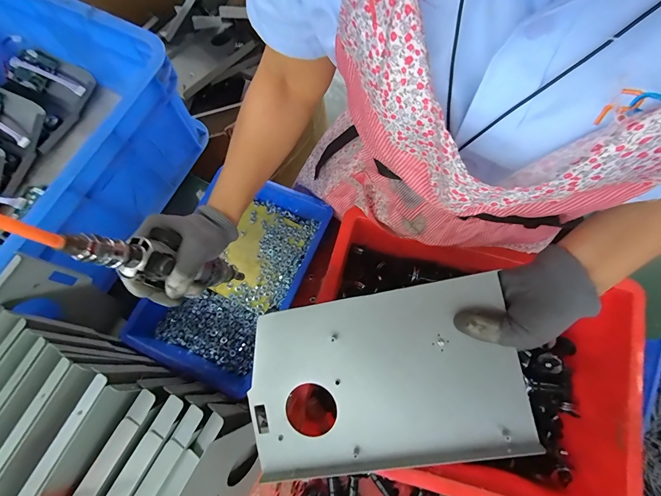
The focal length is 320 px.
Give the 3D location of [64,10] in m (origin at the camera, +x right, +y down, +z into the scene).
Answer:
(-0.377, -0.335, 0.448)

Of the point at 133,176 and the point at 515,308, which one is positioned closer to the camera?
the point at 515,308

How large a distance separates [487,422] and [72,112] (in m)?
0.800

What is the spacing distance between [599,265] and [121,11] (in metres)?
1.265

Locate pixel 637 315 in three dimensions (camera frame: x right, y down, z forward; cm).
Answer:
(40.1, 8.8, 41.4)

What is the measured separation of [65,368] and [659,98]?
0.484 m

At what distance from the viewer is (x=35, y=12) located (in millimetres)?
487

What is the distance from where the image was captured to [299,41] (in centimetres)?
28.9

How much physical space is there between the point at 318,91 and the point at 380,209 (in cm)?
16.2

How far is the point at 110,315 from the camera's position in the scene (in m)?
0.462

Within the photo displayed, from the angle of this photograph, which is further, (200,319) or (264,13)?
(200,319)

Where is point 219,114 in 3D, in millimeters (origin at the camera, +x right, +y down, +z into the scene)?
(-263, -316, 750)

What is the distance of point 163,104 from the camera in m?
0.473

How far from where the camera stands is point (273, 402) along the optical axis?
33.2 centimetres

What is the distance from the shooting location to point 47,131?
57.1 centimetres

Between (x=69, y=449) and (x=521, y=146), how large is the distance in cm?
44.8

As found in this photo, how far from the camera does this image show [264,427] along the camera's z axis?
340 millimetres

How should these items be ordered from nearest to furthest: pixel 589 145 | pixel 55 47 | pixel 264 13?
pixel 589 145, pixel 264 13, pixel 55 47

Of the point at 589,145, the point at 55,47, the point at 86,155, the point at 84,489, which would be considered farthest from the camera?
the point at 55,47

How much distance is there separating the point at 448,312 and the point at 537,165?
17.4cm

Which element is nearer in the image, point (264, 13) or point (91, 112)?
point (264, 13)

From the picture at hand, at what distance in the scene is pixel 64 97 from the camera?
58.8 cm

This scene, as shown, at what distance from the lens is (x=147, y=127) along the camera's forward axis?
1.536 feet
